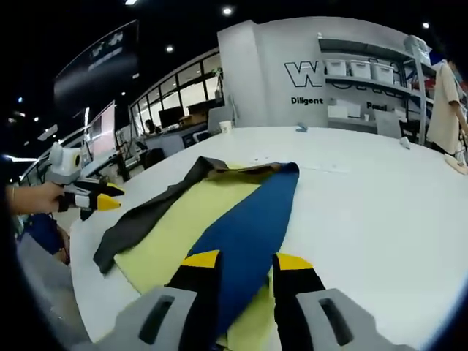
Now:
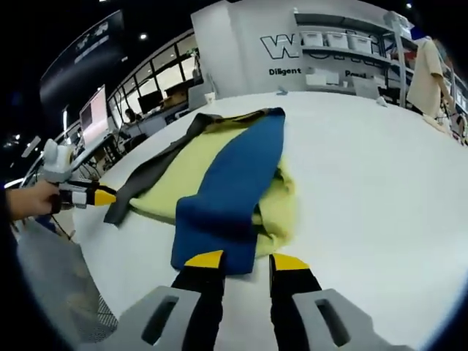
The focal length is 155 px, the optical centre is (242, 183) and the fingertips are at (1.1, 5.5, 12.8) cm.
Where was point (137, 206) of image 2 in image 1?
[121, 267]
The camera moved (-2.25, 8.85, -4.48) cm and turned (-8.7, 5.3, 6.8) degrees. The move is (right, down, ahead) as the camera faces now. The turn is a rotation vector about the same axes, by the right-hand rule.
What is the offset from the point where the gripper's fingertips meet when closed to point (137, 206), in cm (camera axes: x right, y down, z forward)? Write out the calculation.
Same point in image 1: (121, 267)
Lens distortion: too large to triangulate
Estimated depth ≈ 20.8 cm
Right of the camera ≈ -17.0 cm
Down from the camera ≈ 3.8 cm
Offset = (right, down, depth) - fingertips = (-17.0, 3.8, 20.8) - (1.1, 5.5, 12.8) = (-18.1, -1.7, 8.0) cm
Between the fingers? no
